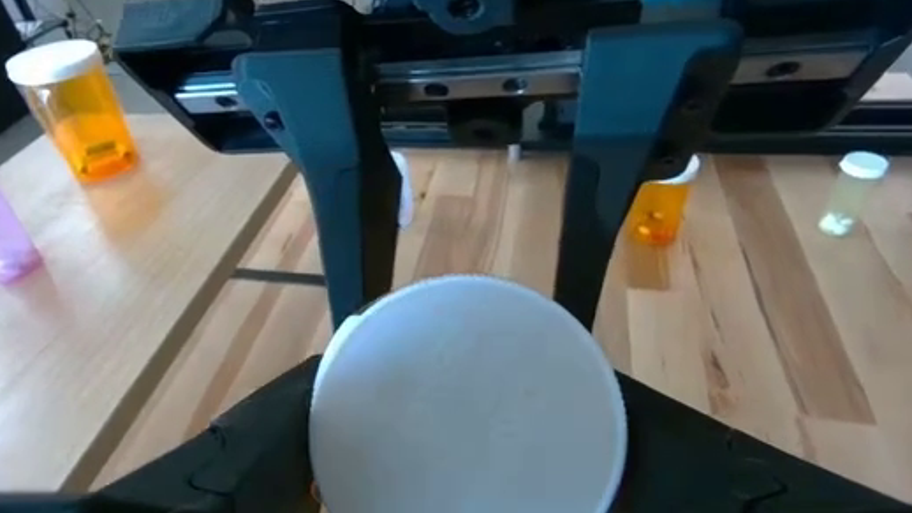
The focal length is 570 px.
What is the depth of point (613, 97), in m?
0.12
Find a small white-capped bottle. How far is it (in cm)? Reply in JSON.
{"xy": [865, 166], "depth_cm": 40.6}
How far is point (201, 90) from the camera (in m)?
0.17
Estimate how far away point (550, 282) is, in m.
0.44
